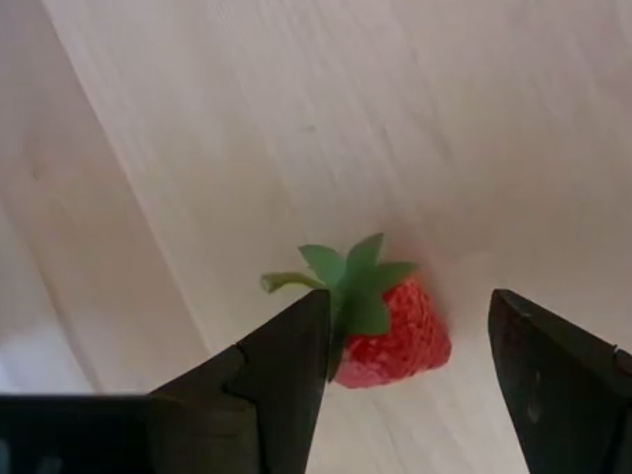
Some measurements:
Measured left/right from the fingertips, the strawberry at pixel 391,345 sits 0.5 cm to the left.
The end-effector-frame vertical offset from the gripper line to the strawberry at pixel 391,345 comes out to 1.3 cm down.
